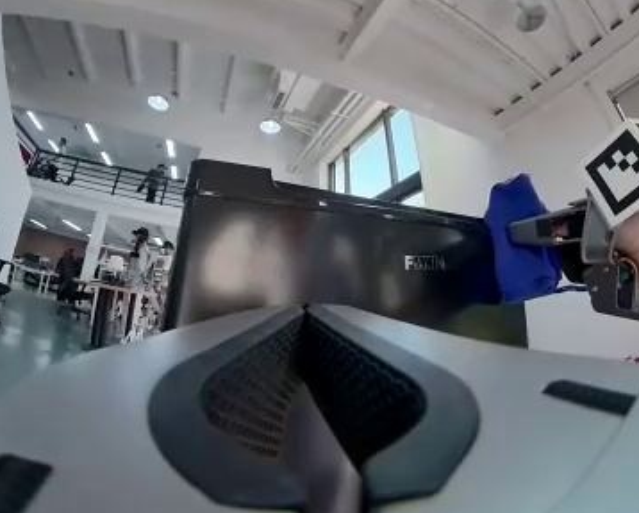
* **depth of the surface at (520,277):** 28 cm
* **the surface at (436,143) z distance from camera:** 336 cm
* **proximity winner the surface at (204,269) vs the surface at (134,104):** the surface at (204,269)
* **proximity winner the surface at (472,111) vs the surface at (381,249):** the surface at (381,249)
* **the surface at (409,159) depth (from camera):** 439 cm
* **the surface at (134,104) distance from the surface at (381,249):** 766 cm
* **the surface at (472,111) to the surface at (204,269) straight line:** 298 cm
